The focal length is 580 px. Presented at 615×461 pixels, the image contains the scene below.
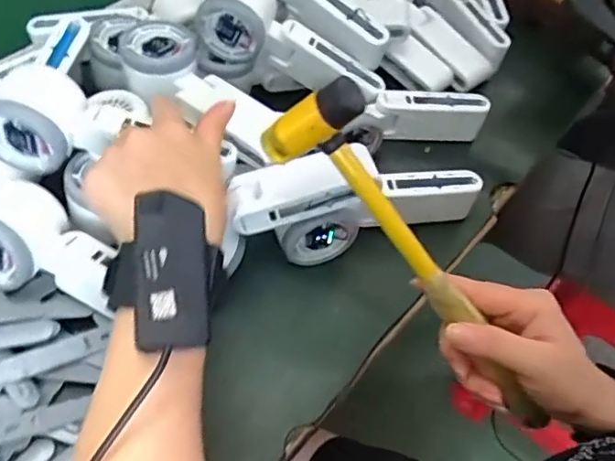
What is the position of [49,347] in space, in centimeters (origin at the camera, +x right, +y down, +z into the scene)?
(-16.4, 7.4, 37.5)

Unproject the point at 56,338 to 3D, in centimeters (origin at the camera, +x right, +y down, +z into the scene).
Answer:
(-16.1, 7.0, 38.0)

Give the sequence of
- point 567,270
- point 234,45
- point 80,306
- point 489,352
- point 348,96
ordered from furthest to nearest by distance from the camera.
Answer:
1. point 567,270
2. point 234,45
3. point 80,306
4. point 489,352
5. point 348,96

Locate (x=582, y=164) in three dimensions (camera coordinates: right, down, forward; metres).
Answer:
(0.321, -0.078, 0.673)

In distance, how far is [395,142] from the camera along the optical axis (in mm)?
532

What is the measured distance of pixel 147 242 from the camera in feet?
0.85

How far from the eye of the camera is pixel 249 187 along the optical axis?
40.4 centimetres

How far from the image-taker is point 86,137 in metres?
0.42

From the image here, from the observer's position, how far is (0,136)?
0.40 metres

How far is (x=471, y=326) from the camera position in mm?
352

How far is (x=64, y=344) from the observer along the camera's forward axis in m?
0.38

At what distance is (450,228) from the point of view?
48.2 cm

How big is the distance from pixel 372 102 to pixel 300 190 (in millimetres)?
160

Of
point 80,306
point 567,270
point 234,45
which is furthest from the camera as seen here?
point 567,270

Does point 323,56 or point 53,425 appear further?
point 323,56

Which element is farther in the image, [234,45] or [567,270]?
[567,270]

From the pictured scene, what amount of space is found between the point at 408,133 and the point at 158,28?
0.23 meters

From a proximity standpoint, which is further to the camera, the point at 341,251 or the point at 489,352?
the point at 341,251

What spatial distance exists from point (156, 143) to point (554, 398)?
281mm

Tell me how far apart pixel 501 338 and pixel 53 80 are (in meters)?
0.35

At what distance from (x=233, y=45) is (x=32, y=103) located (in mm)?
169

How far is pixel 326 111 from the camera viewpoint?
0.30m

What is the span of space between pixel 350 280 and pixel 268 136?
0.16 meters
